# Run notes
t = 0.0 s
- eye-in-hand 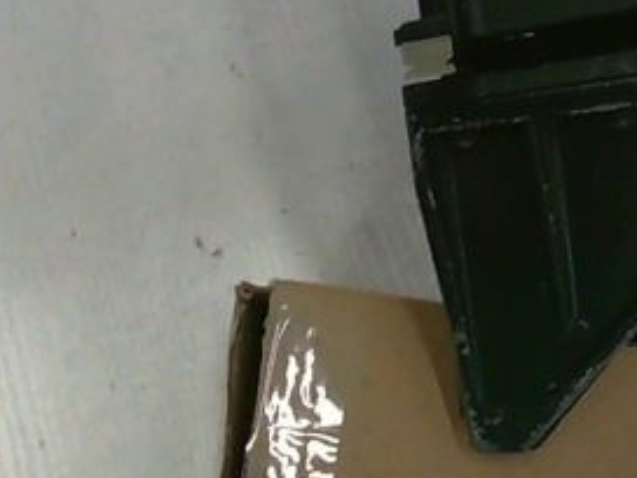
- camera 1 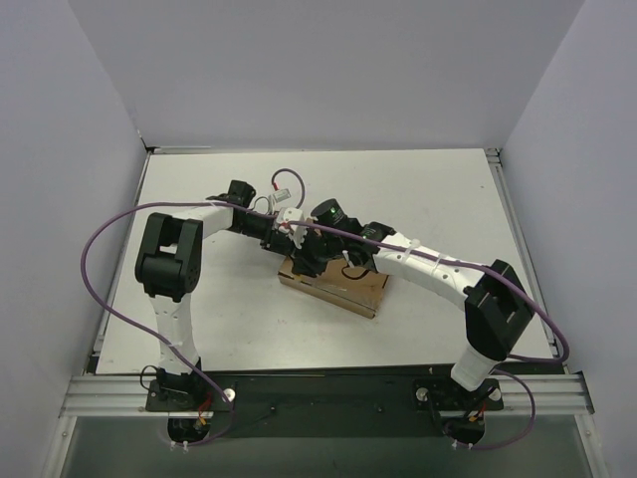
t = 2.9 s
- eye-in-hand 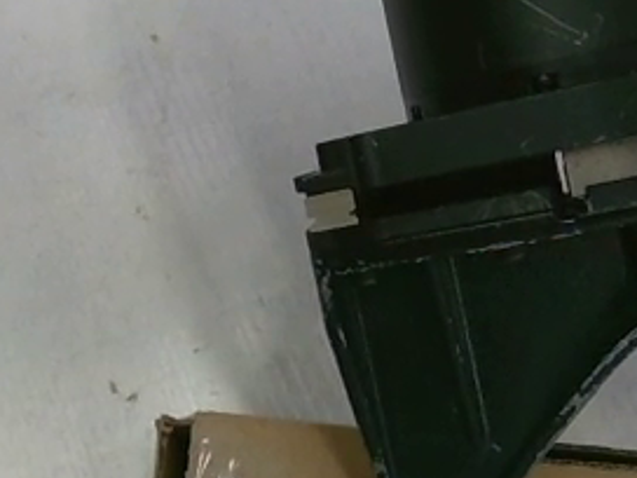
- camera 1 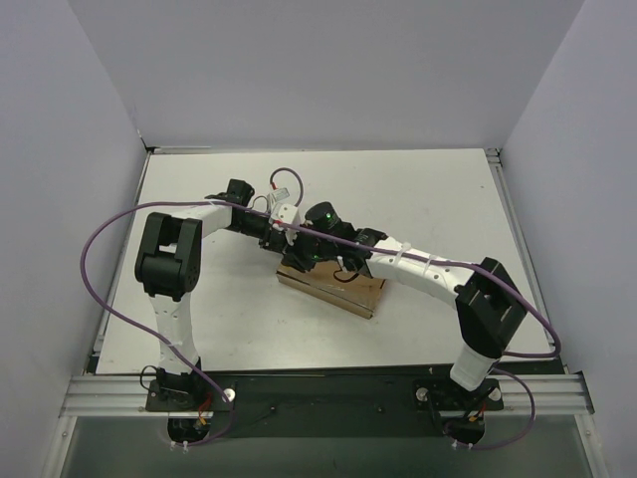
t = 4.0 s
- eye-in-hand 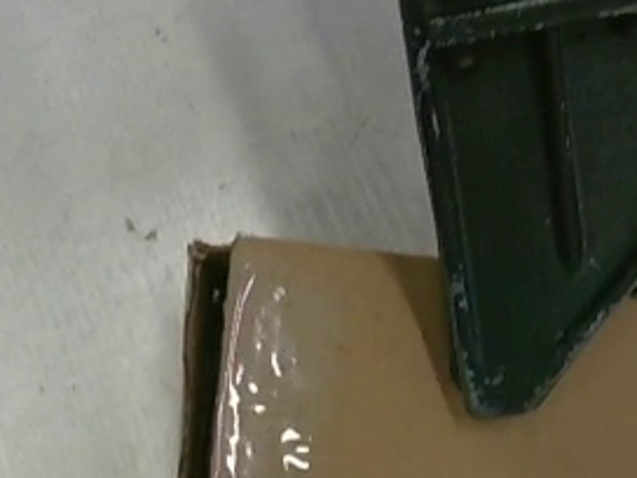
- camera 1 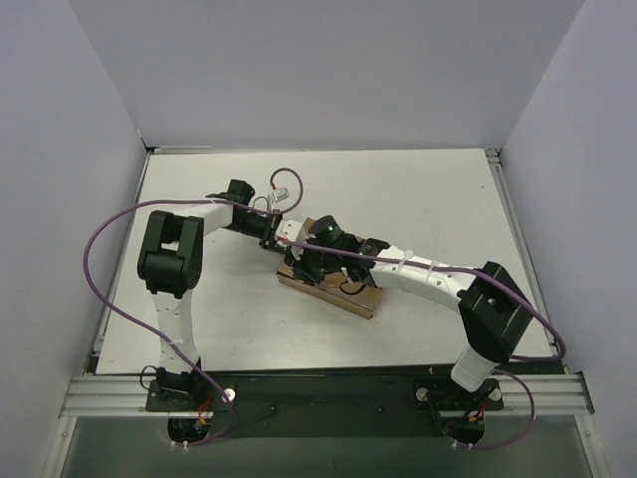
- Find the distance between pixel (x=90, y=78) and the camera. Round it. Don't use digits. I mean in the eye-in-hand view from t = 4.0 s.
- ten inches
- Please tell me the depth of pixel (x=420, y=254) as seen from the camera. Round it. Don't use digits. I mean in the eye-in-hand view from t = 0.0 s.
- eleven inches
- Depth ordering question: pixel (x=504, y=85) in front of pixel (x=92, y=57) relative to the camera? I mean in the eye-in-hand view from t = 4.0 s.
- yes
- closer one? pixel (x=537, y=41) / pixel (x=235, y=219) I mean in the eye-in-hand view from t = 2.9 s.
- pixel (x=537, y=41)
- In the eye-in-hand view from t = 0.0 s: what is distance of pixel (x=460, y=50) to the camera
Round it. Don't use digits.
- seven inches
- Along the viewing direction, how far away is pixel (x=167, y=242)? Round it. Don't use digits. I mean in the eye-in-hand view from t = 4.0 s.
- ten inches
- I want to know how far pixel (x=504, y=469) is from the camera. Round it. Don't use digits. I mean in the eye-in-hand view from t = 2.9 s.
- eight inches
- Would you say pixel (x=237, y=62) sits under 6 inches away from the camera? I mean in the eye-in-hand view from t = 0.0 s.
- no
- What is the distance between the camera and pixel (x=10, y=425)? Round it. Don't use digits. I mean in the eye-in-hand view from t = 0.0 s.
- eleven inches
